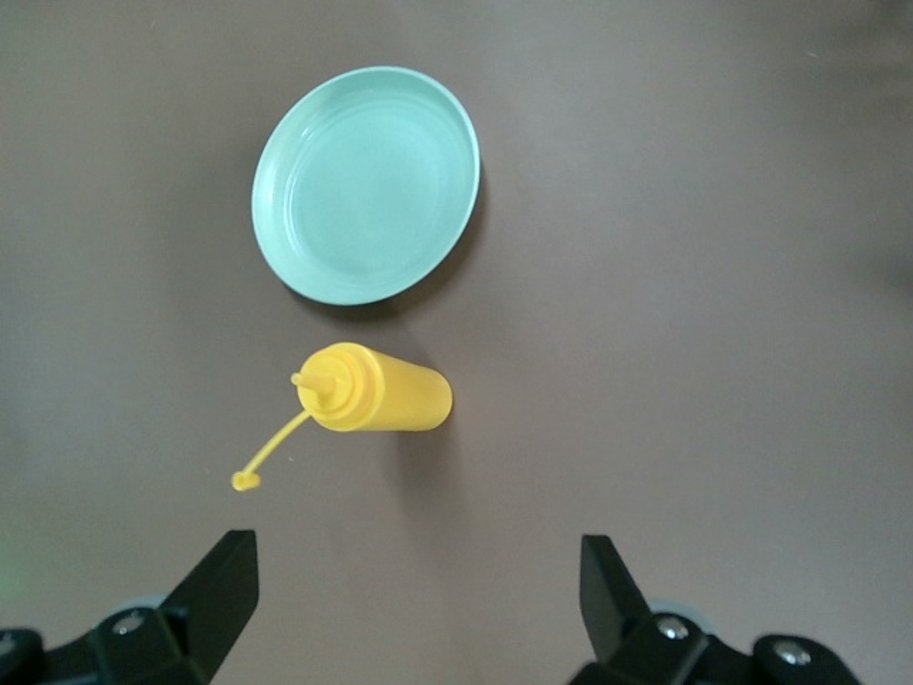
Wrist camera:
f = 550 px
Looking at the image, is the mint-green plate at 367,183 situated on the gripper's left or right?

Left.

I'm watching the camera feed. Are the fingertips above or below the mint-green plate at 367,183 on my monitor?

Below.

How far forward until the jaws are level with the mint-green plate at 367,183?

31.6 centimetres.

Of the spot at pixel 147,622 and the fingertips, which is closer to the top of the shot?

The fingertips.

